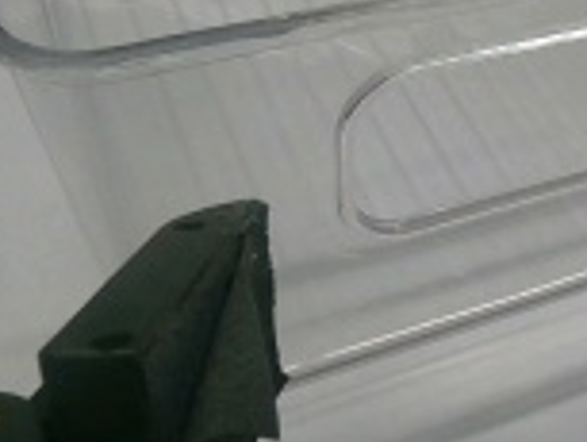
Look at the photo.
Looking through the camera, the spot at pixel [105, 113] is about 101 mm away.
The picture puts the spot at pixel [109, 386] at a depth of 76 mm.
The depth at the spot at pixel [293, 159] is 113 mm.
